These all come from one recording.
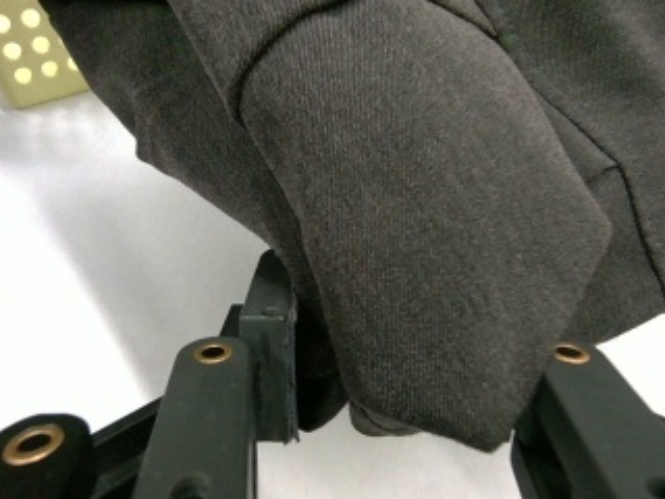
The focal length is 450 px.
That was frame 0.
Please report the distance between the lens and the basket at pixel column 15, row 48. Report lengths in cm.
24.6 cm
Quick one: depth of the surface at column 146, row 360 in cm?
19.0 cm
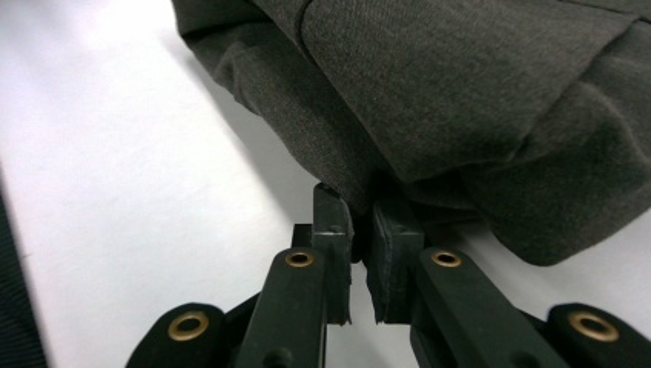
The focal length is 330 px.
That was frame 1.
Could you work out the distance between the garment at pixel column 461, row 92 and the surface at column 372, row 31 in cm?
2.3 cm
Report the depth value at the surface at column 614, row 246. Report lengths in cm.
12.7 cm
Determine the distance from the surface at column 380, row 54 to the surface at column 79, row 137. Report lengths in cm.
16.0 cm
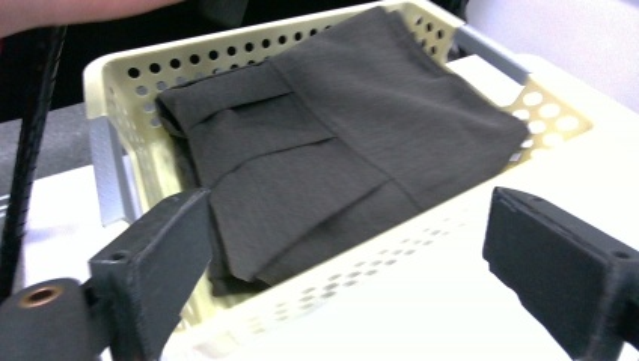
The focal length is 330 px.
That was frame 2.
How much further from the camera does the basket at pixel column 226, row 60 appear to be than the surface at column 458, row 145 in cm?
4.2 cm
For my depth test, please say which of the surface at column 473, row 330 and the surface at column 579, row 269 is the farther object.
The surface at column 473, row 330
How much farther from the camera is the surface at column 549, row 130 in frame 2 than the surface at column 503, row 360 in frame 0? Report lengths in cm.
17.0 cm
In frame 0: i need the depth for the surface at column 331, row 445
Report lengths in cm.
17.8 cm
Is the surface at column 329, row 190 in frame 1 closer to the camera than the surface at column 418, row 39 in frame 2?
Yes
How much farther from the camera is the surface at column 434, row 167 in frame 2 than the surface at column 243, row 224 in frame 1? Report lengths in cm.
8.2 cm
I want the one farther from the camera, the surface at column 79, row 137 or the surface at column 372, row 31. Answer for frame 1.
The surface at column 79, row 137
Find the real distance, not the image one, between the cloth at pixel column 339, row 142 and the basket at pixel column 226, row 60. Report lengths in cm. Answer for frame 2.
12.6 cm
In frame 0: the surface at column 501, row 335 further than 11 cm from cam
No
